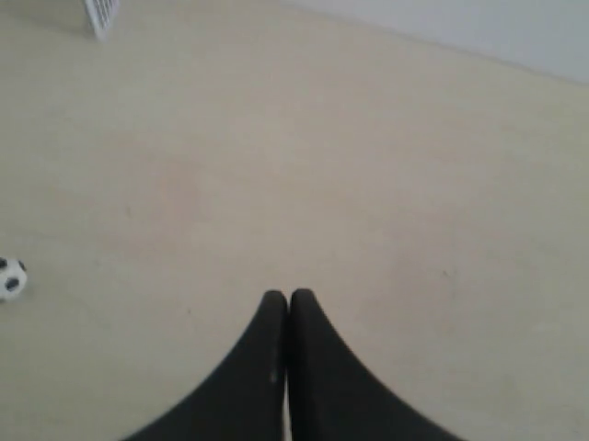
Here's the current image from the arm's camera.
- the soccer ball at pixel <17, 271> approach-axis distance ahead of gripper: 0.216 m.
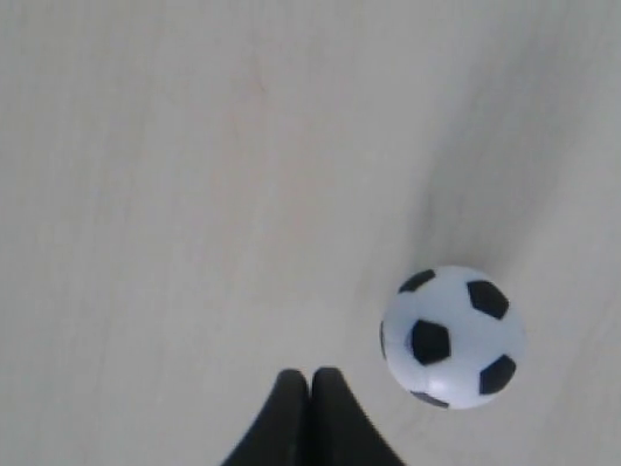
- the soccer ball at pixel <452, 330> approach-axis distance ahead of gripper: 0.012 m.
